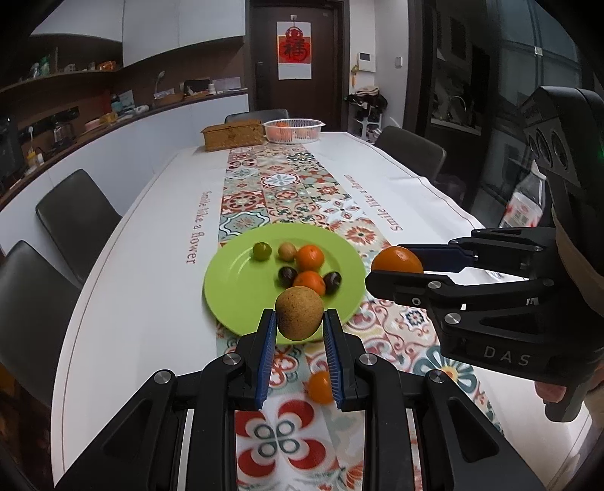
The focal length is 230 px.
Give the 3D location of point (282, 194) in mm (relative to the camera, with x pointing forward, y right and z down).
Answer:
(520, -39, -142)

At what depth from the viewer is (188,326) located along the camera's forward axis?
26.5 cm

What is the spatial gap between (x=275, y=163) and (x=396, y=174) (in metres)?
0.380

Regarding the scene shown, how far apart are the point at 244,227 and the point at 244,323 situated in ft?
0.716

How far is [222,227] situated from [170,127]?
5.432 feet

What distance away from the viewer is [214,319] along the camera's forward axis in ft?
0.900

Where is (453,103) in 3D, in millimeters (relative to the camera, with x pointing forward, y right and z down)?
(1883, 1871, -1859)

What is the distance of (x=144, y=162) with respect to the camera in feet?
4.570

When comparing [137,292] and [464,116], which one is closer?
[137,292]

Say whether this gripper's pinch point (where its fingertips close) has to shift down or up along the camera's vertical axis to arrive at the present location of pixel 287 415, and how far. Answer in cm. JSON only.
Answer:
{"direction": "down", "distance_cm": 12.0}

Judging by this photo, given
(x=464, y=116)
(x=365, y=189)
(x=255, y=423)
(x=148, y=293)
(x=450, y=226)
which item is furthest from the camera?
(x=464, y=116)

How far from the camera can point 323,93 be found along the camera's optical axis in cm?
193.7

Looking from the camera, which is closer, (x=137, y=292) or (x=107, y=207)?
(x=137, y=292)

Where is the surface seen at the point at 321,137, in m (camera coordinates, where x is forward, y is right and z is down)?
(0.957, 0.103, -0.541)

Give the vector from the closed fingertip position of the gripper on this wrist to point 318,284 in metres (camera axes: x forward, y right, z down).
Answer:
(0.140, 0.022, -0.002)

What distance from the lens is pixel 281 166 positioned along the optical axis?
66.6cm

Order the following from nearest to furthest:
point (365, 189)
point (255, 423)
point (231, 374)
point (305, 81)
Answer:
1. point (231, 374)
2. point (255, 423)
3. point (365, 189)
4. point (305, 81)

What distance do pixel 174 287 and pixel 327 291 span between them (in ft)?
0.736

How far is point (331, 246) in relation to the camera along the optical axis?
1.157 feet

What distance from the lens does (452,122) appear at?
2.020 metres

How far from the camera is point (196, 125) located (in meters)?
1.504

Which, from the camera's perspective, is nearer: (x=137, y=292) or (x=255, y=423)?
(x=255, y=423)

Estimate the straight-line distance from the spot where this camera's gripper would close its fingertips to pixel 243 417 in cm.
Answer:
14.6

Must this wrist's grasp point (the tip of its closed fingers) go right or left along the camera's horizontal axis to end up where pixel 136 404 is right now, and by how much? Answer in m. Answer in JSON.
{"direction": "left", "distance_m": 0.051}

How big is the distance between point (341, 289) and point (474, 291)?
0.705 ft

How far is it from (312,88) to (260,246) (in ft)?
7.496

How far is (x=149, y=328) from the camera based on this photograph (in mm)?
257
